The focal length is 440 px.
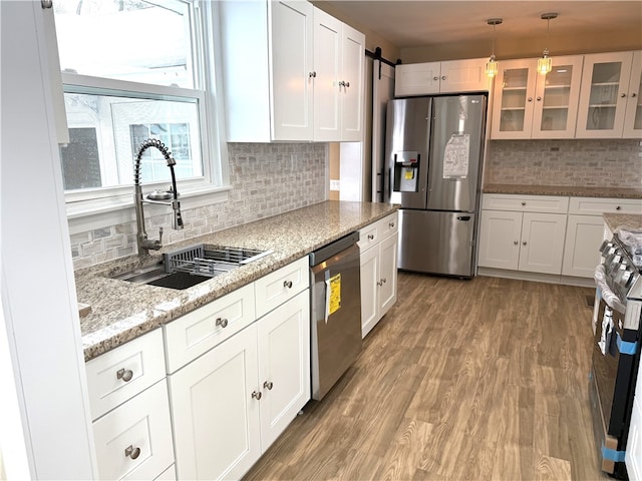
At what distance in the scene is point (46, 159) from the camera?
831 mm

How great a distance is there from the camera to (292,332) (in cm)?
201

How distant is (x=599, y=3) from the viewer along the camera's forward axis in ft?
11.1

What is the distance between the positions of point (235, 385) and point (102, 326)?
608 mm

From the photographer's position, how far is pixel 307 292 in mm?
2109

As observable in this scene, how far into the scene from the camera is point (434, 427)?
220cm

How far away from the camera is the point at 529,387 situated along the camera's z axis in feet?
8.39

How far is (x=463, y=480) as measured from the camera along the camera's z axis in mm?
1856

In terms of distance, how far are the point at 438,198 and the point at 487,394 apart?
2.30m

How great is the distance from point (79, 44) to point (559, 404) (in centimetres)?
284

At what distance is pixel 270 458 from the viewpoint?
6.52 ft

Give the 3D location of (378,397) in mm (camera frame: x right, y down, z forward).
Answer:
(319, 868, 2459)

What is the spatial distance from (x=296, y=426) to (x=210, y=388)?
859 millimetres

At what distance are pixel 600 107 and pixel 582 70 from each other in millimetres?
383

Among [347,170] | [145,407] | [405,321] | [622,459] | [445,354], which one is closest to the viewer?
[145,407]

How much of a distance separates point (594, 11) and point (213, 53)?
3163 millimetres

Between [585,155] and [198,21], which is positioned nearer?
[198,21]

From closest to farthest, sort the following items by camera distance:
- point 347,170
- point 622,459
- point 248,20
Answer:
point 622,459 < point 248,20 < point 347,170

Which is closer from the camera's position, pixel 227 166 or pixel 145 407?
pixel 145 407

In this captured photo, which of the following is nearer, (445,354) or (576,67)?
(445,354)

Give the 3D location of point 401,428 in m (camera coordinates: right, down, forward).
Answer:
(0.40, 0.93, 2.20)

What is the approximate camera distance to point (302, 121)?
8.55 feet

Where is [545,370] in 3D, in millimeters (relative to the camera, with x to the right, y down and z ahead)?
(1384, 802, 2746)
